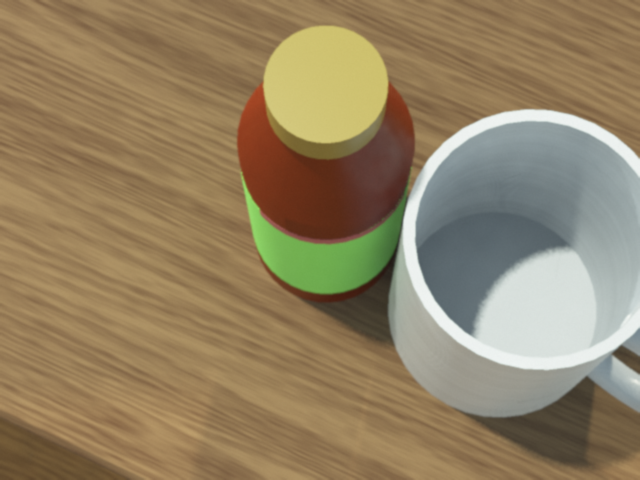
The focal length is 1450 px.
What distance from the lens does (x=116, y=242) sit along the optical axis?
19.24 inches

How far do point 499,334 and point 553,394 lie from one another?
0.042 metres

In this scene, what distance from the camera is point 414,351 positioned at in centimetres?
44.3

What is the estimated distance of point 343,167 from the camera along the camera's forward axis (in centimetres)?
36.7

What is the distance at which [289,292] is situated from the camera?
0.484m

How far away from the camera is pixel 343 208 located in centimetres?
38.0

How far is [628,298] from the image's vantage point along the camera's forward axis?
1.379 feet

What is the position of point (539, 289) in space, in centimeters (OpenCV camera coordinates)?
(7.3, 1.6, 48.0)

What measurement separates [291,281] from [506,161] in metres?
0.081

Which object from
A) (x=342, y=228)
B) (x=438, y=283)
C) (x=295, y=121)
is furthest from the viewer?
(x=438, y=283)

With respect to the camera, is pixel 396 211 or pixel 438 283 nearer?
pixel 396 211

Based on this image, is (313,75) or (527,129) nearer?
(313,75)

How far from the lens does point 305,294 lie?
1.559ft

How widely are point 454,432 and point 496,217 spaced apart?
0.240 ft

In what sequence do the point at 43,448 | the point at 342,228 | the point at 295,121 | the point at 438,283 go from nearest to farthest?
the point at 295,121 → the point at 342,228 → the point at 438,283 → the point at 43,448

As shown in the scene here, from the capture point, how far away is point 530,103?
1.641 feet

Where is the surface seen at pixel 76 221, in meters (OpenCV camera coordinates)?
(-0.082, -0.006, 0.491)

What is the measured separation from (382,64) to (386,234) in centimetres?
8.5

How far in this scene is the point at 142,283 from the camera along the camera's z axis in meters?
0.485

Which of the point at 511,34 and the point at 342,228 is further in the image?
the point at 511,34

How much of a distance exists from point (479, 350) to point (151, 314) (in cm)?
14.2

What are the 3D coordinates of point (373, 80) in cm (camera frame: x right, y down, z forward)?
(1.3, -3.8, 35.0)
